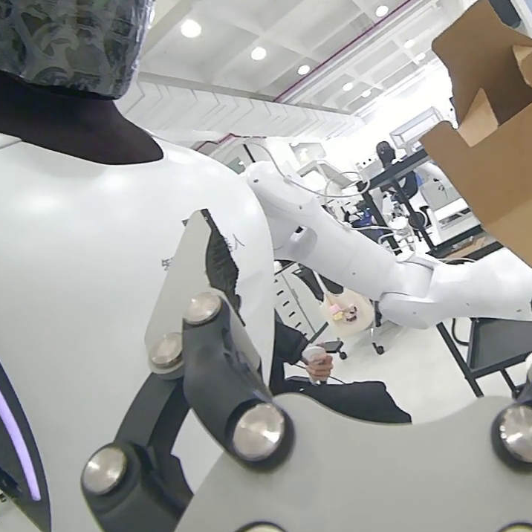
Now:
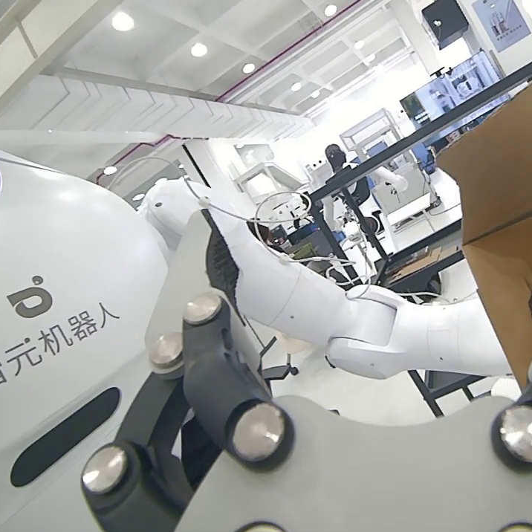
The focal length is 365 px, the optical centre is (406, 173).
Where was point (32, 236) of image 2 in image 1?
[181, 187]
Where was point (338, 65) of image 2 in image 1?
[388, 64]
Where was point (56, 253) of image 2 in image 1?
[197, 200]
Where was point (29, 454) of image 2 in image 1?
hidden
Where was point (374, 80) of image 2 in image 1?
[423, 79]
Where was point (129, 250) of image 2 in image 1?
[240, 205]
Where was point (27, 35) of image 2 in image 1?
hidden
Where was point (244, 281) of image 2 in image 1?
[314, 243]
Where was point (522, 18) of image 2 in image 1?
out of view
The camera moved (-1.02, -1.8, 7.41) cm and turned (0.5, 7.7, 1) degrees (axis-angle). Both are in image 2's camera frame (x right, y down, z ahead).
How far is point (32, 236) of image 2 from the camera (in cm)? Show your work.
Same point in image 1: (181, 187)
Lens distortion: too large to triangulate
Estimated depth: about 20.6 cm
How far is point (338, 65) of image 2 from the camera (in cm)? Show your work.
Same point in image 1: (388, 64)
Lens distortion: small
With the camera's turn undone = (388, 64) rotated by (-0.5, -7.7, -1) degrees = (336, 66)
Disparity in x = 336 - 338 = -2 px, too small to triangulate
Estimated depth: about 600.6 cm
